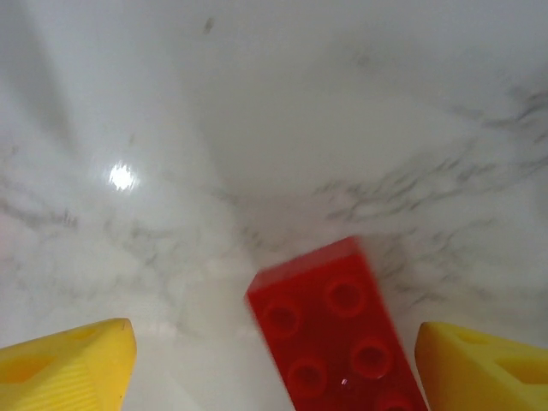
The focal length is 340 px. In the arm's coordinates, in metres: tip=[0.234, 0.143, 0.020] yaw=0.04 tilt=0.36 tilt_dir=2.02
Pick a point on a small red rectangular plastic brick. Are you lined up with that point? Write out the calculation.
Small red rectangular plastic brick: pixel (342, 333)
Where the gripper would land: (276, 338)
Error right in the picture ≈ 0.017 m
Error up in the picture ≈ 0.008 m
Picture right, in the arm's axes = (cos(yaw), sin(yaw)) = (cos(0.04), sin(0.04)) = (0.999, 0.040)
Picture up, in the arm's axes = (-sin(yaw), cos(yaw)) = (-0.040, 0.999)
Move = error right × picture right + error up × picture up = 0.017 × (0.999, 0.040) + 0.008 × (-0.040, 0.999) = (0.017, 0.009) m
New position = tip + move = (0.234, 0.143) + (0.017, 0.009) = (0.251, 0.152) m
Distance to move = √(0.017² + 0.009²) = 0.019 m
Lined up (within 0.02 m)? 0.019 < 0.02, so yes
